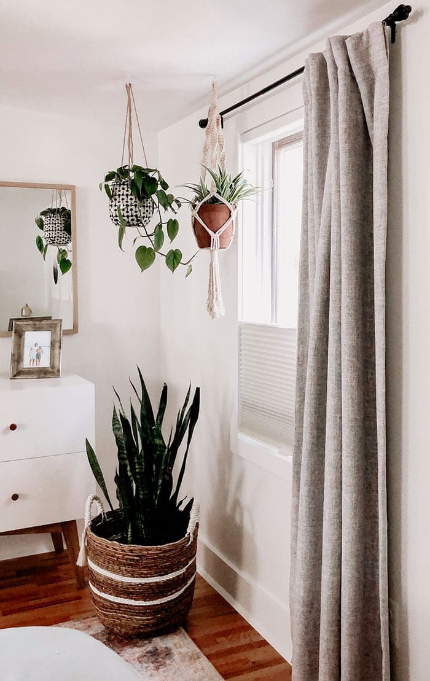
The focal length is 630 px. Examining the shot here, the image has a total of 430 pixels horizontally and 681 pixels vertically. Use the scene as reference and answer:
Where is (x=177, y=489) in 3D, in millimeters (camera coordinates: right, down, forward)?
(-165, 650, 2729)

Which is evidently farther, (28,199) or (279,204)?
(28,199)

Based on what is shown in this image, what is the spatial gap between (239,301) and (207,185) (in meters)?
0.56

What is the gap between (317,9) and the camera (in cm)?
190

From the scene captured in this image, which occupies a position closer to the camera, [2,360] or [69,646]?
[69,646]

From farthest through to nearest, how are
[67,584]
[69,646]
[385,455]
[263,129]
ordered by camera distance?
[67,584]
[263,129]
[385,455]
[69,646]

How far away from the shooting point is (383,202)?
1743 mm

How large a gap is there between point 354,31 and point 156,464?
1.78 meters

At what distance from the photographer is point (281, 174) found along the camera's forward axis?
2607 millimetres

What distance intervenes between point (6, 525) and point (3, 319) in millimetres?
980

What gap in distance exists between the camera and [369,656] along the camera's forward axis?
187cm

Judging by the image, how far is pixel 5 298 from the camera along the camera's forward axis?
3.07 m

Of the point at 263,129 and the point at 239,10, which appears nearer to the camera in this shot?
the point at 239,10

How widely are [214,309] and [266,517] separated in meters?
0.89

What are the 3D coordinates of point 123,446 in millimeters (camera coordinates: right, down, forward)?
(-394, 456, 2686)

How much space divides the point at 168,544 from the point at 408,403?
1.21 m

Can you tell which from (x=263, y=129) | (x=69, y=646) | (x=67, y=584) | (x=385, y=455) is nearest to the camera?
(x=69, y=646)

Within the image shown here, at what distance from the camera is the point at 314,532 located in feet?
6.47

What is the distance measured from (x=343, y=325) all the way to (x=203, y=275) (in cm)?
130

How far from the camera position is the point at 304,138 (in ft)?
6.58

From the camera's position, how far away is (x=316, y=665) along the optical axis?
1991 millimetres

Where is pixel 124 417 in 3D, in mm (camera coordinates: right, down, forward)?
(-381, 323, 2631)

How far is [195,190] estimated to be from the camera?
248 cm
